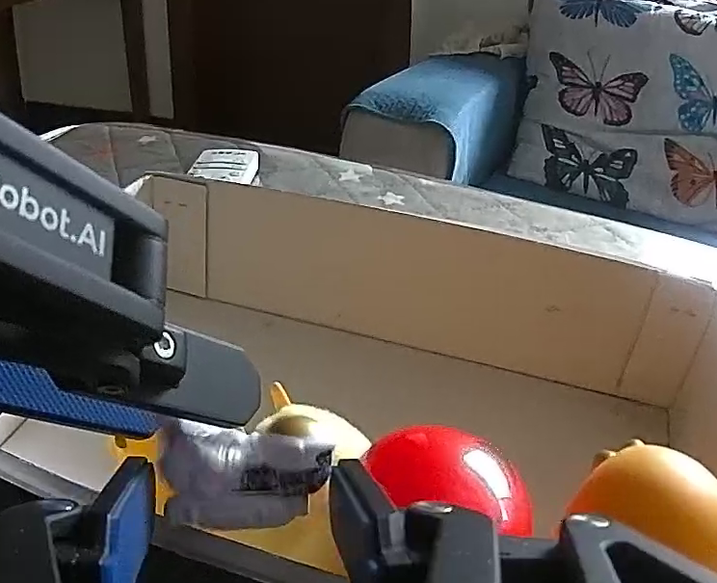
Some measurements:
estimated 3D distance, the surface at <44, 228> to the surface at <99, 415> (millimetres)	97
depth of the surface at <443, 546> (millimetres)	86
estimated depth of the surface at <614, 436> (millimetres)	298
